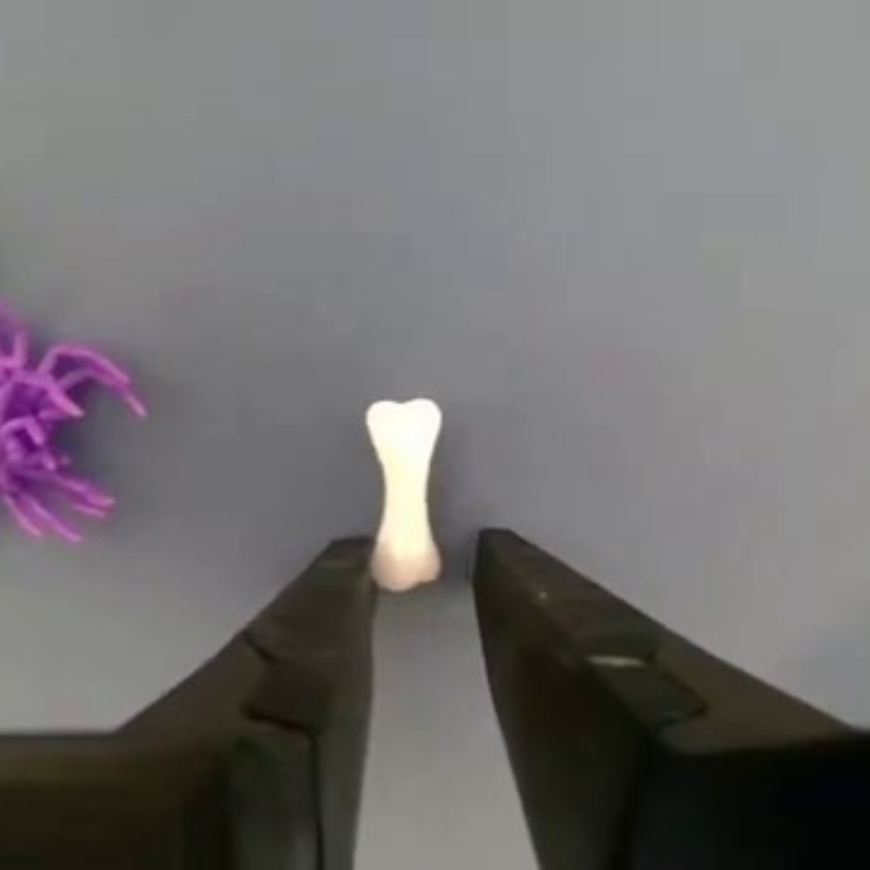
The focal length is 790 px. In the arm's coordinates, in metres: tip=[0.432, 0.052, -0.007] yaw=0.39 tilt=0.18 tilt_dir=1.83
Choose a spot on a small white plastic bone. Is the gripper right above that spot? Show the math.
Small white plastic bone: pixel (404, 491)
Where the gripper would land: (431, 569)
Error right in the picture: about -0.005 m
Error up in the picture: about 0.013 m
Picture right, in the arm's axes = (cos(yaw), sin(yaw)) = (cos(0.39), sin(0.39)) = (0.925, 0.380)
Picture up, in the arm's axes = (-sin(yaw), cos(yaw)) = (-0.380, 0.925)
Move = error right * picture right + error up * picture up = -0.005 * (0.925, 0.380) + 0.013 * (-0.380, 0.925) = (-0.010, 0.010) m
Goal = tip + move = (0.432, 0.052) + (-0.010, 0.010) = (0.422, 0.062) m
Distance to move = sqrt((-0.010)^2 + 0.010^2) = 0.014 m
Lined up (within 0.02 m)? 0.014 < 0.02, so yes
